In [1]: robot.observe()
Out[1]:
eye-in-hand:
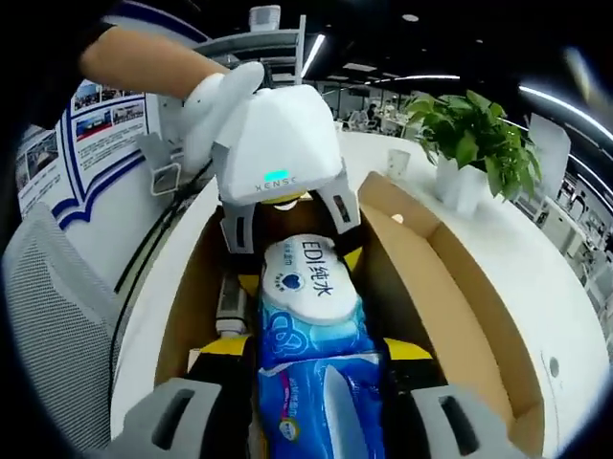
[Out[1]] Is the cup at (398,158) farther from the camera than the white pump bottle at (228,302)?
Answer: yes
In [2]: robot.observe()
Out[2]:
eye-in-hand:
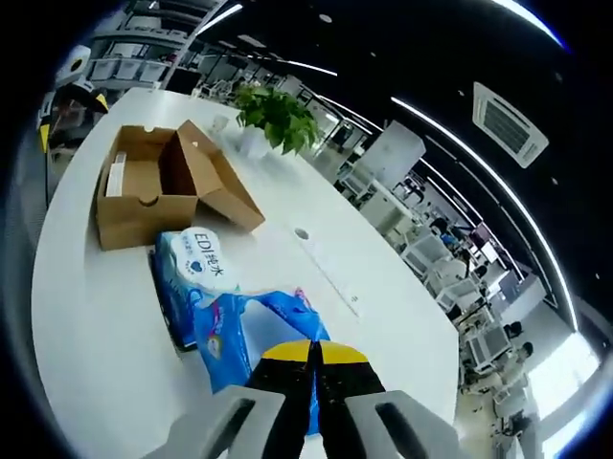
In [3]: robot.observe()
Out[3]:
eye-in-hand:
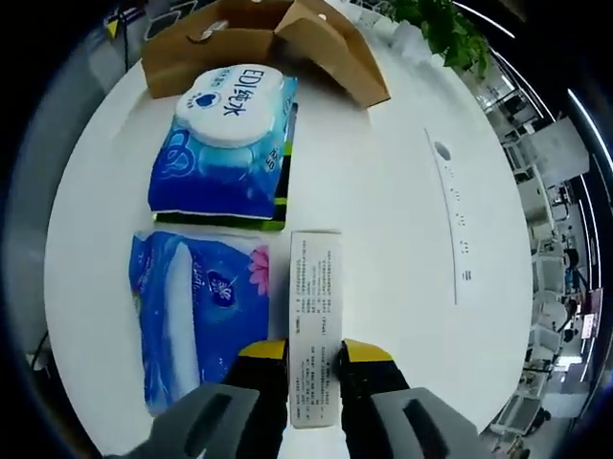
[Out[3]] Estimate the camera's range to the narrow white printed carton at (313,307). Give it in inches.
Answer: It's about 4.1 inches away.
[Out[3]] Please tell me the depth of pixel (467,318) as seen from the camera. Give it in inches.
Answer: Looks like 9.0 inches.
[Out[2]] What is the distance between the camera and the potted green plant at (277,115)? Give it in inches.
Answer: 23.3 inches from the camera.
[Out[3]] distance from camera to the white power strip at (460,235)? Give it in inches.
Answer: Depth: 9.7 inches.
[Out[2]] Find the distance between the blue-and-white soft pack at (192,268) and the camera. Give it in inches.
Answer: It's roughly 7.4 inches from the lens.
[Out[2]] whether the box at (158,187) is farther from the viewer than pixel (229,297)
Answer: yes
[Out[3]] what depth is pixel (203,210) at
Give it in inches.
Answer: Roughly 4.8 inches from the viewpoint.
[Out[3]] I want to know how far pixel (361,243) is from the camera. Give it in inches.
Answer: 7.4 inches from the camera.
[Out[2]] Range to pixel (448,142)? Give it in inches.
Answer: Depth: 142.6 inches.
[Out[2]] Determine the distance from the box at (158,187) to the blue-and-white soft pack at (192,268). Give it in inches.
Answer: Best guess: 10.6 inches.
